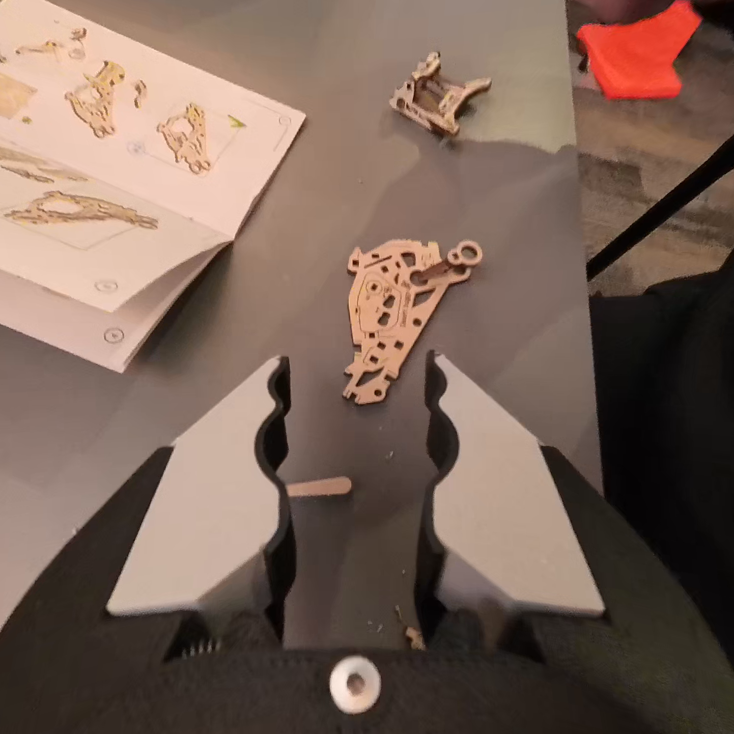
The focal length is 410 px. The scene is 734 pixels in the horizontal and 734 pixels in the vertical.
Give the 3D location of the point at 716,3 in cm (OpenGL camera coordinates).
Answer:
(15.9, 16.5, -20.6)

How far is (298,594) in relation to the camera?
150mm

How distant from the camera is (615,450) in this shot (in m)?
0.20

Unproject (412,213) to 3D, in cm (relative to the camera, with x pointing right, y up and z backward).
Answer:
(2.4, 8.2, -22.9)

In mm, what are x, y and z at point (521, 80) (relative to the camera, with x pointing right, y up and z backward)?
(99, 184, -284)

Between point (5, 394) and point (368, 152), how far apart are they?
0.21 metres

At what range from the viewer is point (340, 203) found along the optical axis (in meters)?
0.22

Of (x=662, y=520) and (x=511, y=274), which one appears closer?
(x=662, y=520)

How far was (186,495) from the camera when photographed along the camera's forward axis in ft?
0.25

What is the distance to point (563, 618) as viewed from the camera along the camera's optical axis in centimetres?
5.8

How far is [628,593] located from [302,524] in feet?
0.40

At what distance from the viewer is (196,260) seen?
179 mm

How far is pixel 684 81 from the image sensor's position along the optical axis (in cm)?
156.3

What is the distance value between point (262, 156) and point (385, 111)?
0.268 ft

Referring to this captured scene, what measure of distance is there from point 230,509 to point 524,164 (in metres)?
0.26

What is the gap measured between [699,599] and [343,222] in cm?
22.9

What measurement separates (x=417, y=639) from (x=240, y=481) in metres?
0.12

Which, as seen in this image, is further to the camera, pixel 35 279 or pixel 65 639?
pixel 35 279

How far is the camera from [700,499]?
0.556ft

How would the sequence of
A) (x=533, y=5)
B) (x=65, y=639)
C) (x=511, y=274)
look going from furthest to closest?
(x=533, y=5)
(x=511, y=274)
(x=65, y=639)

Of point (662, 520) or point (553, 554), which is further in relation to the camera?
point (662, 520)

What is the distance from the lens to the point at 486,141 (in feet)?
0.85

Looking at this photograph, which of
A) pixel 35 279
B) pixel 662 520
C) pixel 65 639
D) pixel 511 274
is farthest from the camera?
pixel 511 274
